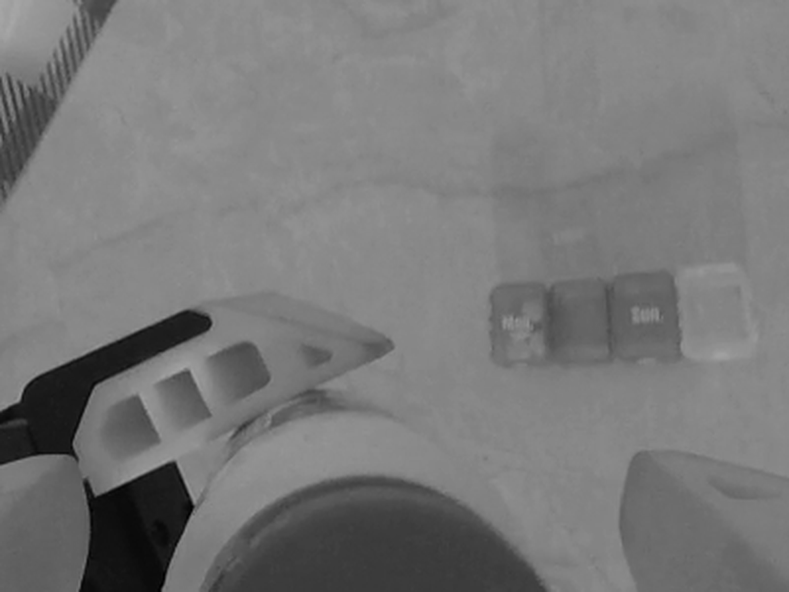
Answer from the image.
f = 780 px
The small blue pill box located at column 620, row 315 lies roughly twenty-eight centimetres from the fingertips.
